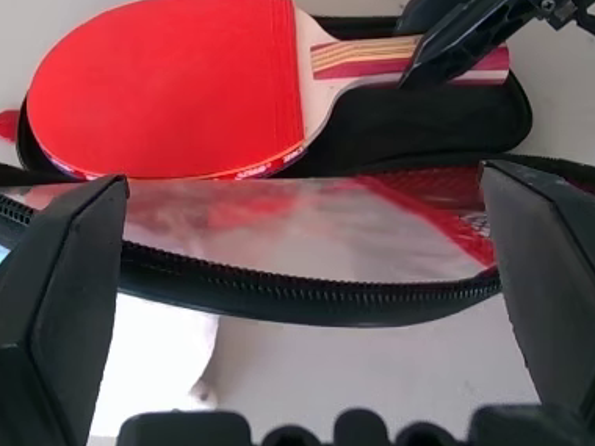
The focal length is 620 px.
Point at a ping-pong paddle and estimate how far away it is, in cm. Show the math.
Location: (207, 82)
Edges: (32, 83), (378, 83)
Size in the image = 378 − 32 = 346 px
True size ≈ 19.3 cm
Distance = focal length × true size ÷ size in the image = 620 × 19.3 ÷ 346 = 34.6 cm
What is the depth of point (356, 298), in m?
0.15
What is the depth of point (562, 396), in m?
0.09
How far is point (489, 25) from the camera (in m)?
0.29
